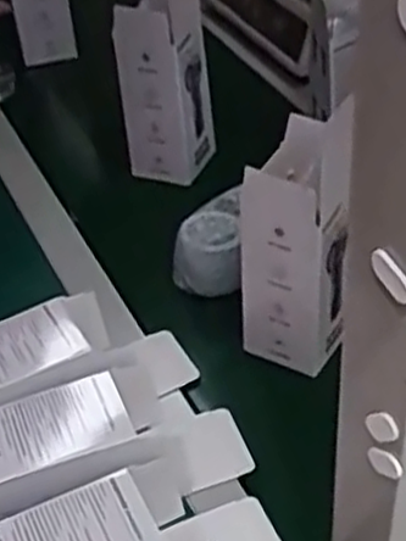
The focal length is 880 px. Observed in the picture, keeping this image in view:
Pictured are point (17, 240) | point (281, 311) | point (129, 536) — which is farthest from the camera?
point (17, 240)

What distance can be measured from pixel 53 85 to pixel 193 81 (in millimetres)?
351

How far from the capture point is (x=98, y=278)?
1.09m

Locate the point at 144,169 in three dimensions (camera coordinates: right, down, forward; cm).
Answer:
(-6.2, -10.5, 93.4)

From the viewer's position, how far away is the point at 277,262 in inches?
26.47

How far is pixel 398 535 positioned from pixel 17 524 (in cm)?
31.0

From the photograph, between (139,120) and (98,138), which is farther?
(98,138)

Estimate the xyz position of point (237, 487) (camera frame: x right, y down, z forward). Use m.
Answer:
(0.025, 0.162, 0.644)

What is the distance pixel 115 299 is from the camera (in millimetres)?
1096

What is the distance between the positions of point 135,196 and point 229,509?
16.37 inches

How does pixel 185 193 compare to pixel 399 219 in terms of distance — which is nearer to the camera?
pixel 399 219

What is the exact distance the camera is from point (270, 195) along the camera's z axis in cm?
63.5

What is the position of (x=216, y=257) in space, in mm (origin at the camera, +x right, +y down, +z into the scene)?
(12, -11, 772)

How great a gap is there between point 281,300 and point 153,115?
0.940 ft

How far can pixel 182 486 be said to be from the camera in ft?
2.11

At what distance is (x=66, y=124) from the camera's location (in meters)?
1.24

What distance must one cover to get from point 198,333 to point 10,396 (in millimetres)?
261

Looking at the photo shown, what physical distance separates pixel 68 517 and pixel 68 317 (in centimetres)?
21.4

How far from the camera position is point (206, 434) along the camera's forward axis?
2.243 ft

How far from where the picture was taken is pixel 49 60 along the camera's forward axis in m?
1.15

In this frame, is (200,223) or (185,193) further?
(185,193)

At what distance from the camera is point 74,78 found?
120.2 cm

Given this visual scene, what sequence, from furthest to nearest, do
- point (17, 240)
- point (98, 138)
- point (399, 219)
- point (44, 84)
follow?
1. point (98, 138)
2. point (44, 84)
3. point (17, 240)
4. point (399, 219)
